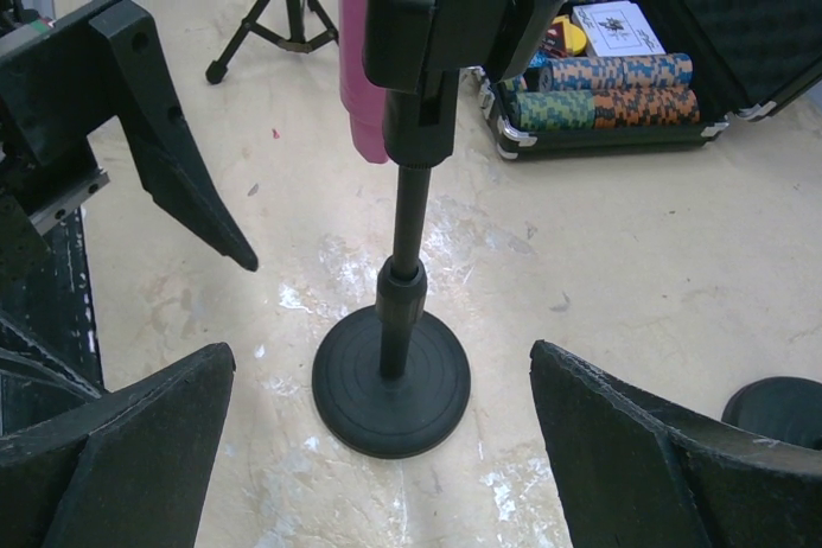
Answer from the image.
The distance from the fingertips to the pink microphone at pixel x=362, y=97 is 0.113 m.
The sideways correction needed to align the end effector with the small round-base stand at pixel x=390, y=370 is 0.006 m to the right.
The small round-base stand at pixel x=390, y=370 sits 0.331 m from the camera.
